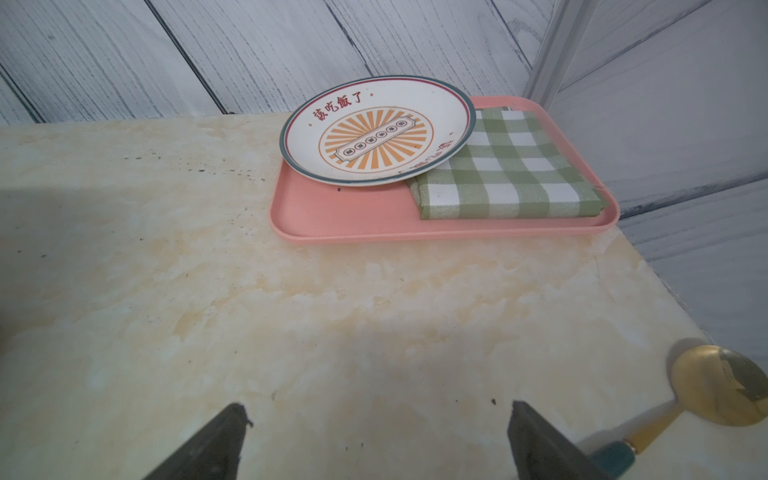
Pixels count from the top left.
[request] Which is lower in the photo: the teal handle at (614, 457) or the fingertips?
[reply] the teal handle at (614, 457)
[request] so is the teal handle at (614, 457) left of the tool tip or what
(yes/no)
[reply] no
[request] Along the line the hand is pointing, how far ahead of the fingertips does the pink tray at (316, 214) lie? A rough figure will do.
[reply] 6in
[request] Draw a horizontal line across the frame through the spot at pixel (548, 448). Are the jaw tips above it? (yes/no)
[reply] yes
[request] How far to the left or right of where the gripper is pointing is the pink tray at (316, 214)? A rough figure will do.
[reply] 2in left
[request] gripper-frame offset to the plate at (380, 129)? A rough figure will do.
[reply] 0in left, then 3in up, then 10in forward
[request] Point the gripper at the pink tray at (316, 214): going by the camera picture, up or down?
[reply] up
